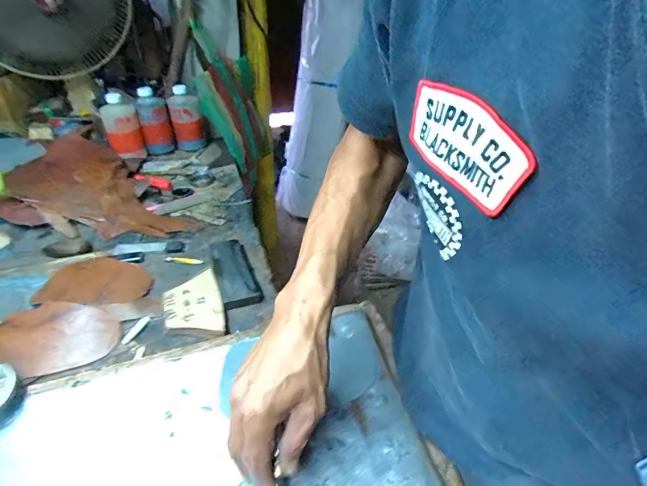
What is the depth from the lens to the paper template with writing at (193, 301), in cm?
54.0
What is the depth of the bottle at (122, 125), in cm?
90.5
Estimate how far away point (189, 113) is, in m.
0.97
